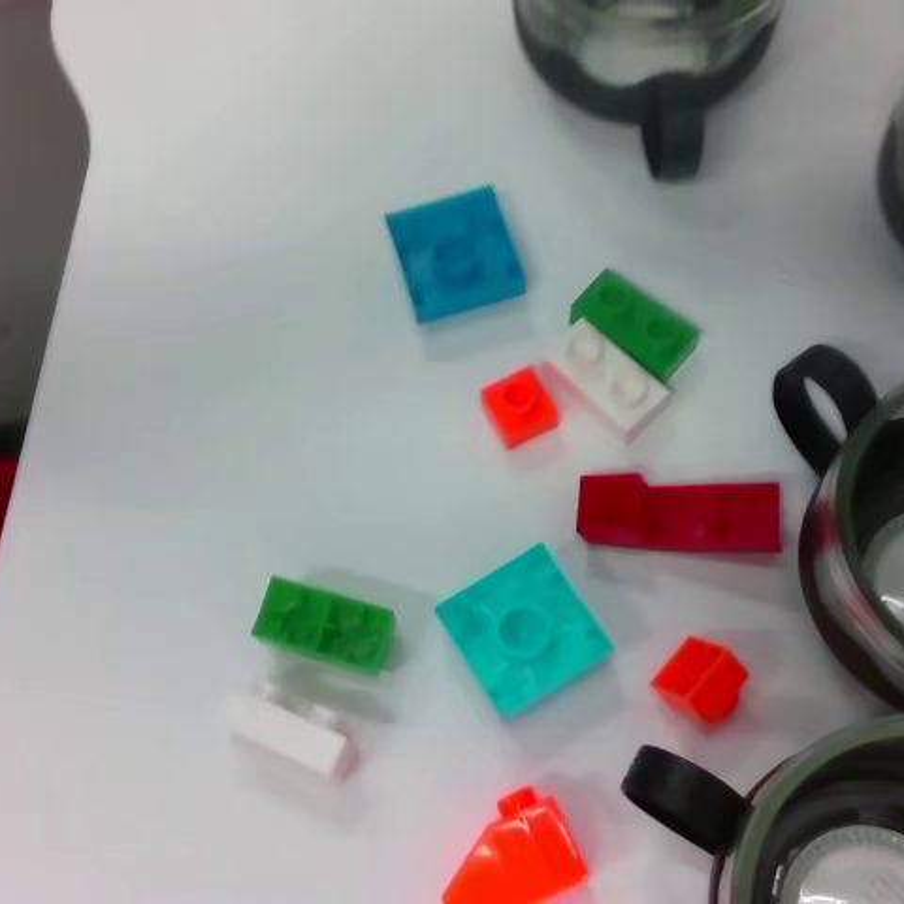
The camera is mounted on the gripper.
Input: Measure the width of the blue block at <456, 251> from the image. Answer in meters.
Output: About 0.03 meters.
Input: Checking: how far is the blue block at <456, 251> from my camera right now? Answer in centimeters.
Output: About 31 centimeters.
